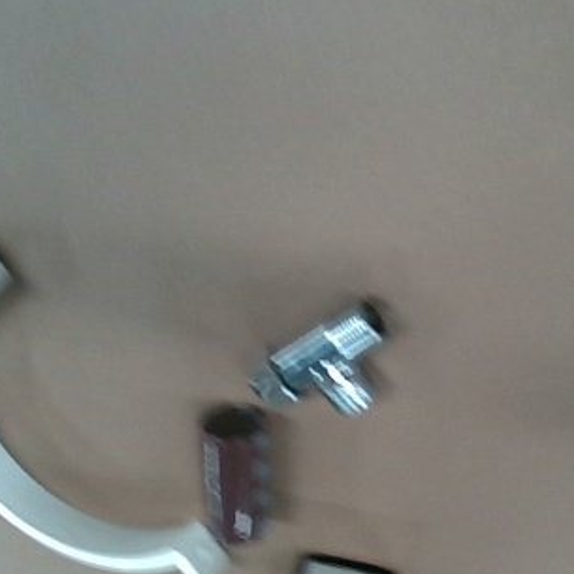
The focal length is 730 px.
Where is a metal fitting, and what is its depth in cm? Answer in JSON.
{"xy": [320, 356], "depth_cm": 28.6}
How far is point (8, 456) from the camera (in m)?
0.39
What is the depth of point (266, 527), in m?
0.36
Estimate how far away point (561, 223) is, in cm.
25.7
